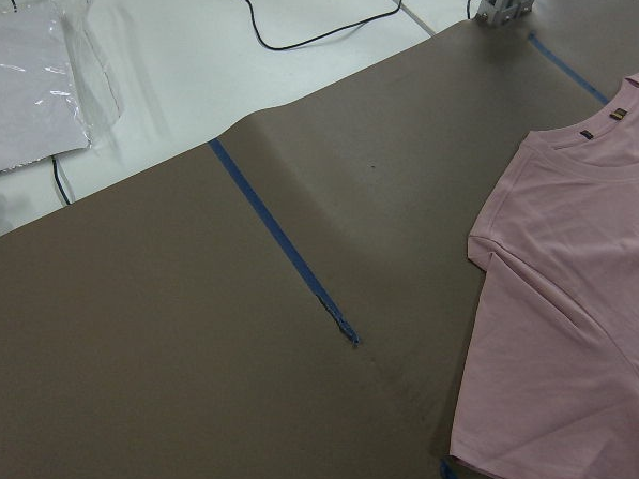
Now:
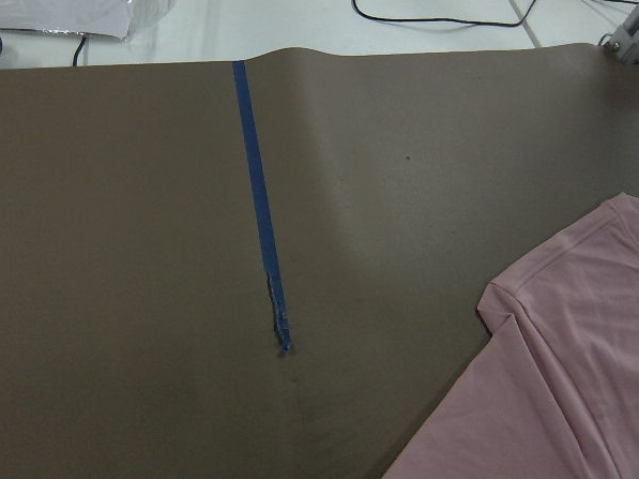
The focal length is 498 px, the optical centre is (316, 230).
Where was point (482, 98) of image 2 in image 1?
[405, 96]
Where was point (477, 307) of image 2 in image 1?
[468, 256]
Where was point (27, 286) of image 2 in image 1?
[155, 377]
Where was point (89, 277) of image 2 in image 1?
[195, 351]
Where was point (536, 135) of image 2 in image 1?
[455, 111]
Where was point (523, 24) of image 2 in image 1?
[402, 7]
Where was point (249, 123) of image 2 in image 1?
[248, 187]
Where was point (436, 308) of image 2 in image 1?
[441, 268]
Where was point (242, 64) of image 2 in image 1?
[217, 142]
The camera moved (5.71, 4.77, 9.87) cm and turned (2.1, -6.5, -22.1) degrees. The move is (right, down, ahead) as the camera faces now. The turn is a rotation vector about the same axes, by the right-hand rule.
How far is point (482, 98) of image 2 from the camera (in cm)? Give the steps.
Same point in image 1: (405, 96)
Lens distortion: small
With the camera's turn undone = (405, 96) rotated by (-2.1, 6.5, 22.1) degrees = (505, 166)
Parallax in y = 166 − 98 = 68 px
Pixels from centre = 166 − 230 = -64 px
Depth = (focal length × move down − pixels from centre × move ahead) ÷ parallax = (498 × 4.77 − (-64) × 9.87) ÷ 68 = (2375.46 − (-631.68)) ÷ 68 = 3007.14 ÷ 68 = 44.2 cm
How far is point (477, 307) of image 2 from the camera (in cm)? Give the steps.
Same point in image 1: (468, 256)
Lens distortion: small
With the camera's turn undone = (468, 256) rotated by (-2.1, 6.5, 22.1) degrees = (506, 344)
Parallax in y = 344 − 307 = 37 px
Pixels from centre = 344 − 230 = 114 px
Depth = (focal length × move down − pixels from centre × move ahead) ÷ parallax = (498 × 4.77 − 114 × 9.87) ÷ 37 = (2375.46 − 1125.18) ÷ 37 = 1250.28 ÷ 37 = 33.8 cm
